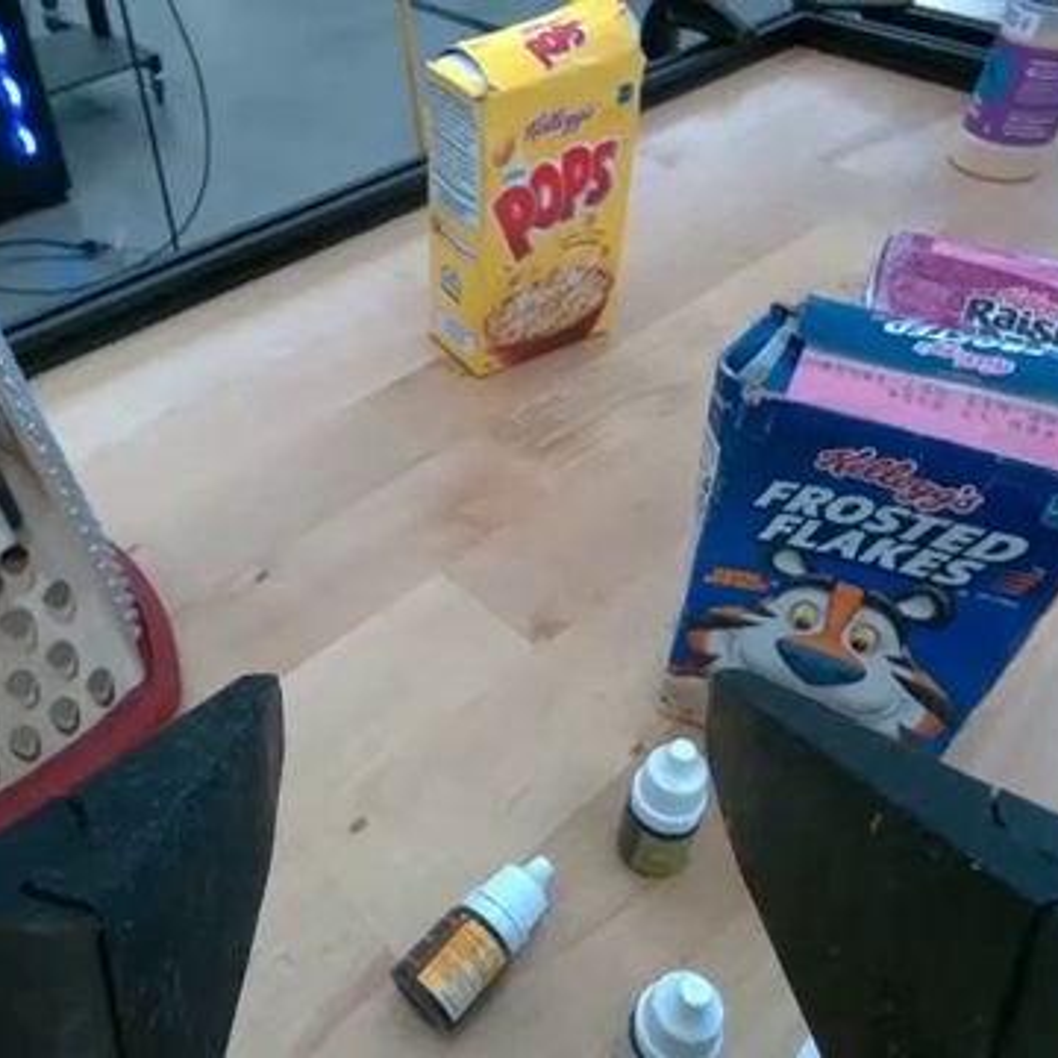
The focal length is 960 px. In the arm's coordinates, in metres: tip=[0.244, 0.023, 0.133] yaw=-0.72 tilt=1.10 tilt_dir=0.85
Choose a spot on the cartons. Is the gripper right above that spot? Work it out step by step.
Cartons: at (865, 559)
Where the gripper would land: below the image
Gap right in the image ≈ 0.093 m
Gap up in the image ≈ 0.082 m
Image right, in the arm's axes = (cos(yaw), sin(yaw)) = (cos(-0.72), sin(-0.72)) = (0.752, -0.659)
Image up, in the arm's axes = (-sin(yaw), cos(yaw)) = (0.659, 0.752)
Move = gap right × image right + gap up × image up = 0.093 × (0.752, -0.659) + 0.082 × (0.659, 0.752) = (0.124, 0.000) m
Target = tip + move = (0.244, 0.023) + (0.124, 0.000) = (0.368, 0.023) m
Length of the move = √(0.124² + 0.000²) = 0.124 m
Lined up (within 0.02 m)? 0.124 ≥ 0.02, so no
